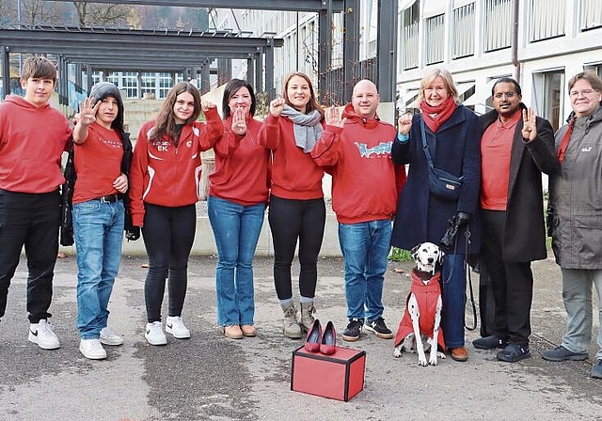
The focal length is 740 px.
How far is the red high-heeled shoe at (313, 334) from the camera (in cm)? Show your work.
Edges: (316, 319), (311, 352)
Actual span across the view ≈ 22.3 cm
Span in the image = √((316 − 311)² + (352 − 319)²) = 33 px
Distance from the camera = focal length × actual span ÷ span in the image = 740 × 22.3 ÷ 33 = 500.1 cm
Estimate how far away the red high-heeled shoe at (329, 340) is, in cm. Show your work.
Edges: (331, 321), (327, 355)
Actual span across the view ≈ 22.7 cm
Span in the image = √((331 − 327)² + (355 − 321)²) = 34 px
Distance from the camera = focal length × actual span ÷ span in the image = 740 × 22.7 ÷ 34 = 494.1 cm
